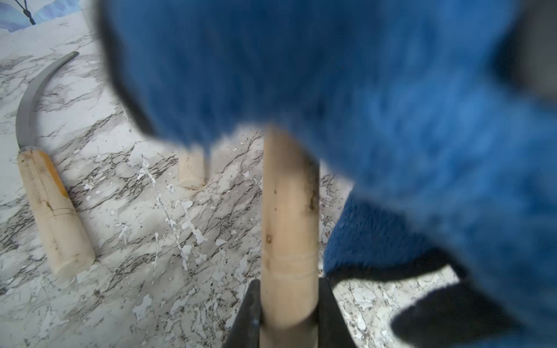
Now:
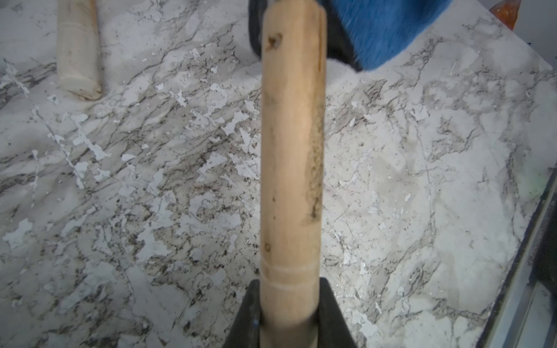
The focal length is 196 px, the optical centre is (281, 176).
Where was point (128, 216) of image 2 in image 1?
[219, 300]
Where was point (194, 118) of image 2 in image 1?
hidden
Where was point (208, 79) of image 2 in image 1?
hidden
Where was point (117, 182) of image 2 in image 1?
[211, 266]
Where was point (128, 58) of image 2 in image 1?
[222, 149]
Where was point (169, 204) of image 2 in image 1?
hidden
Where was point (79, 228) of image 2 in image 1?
[183, 308]
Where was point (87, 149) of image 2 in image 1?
[191, 233]
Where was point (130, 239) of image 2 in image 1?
[220, 324]
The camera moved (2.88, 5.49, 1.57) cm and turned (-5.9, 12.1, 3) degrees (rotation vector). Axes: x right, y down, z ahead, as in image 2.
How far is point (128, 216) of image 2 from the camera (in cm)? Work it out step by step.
Same point in image 1: (219, 300)
Lens distortion: small, but non-square pixels can throw off triangulation
Depth by eye ≈ 13.7 cm
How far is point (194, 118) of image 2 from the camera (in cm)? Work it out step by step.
Same point in image 1: hidden, so can't triangulate
Depth by eye ≈ 16.9 cm
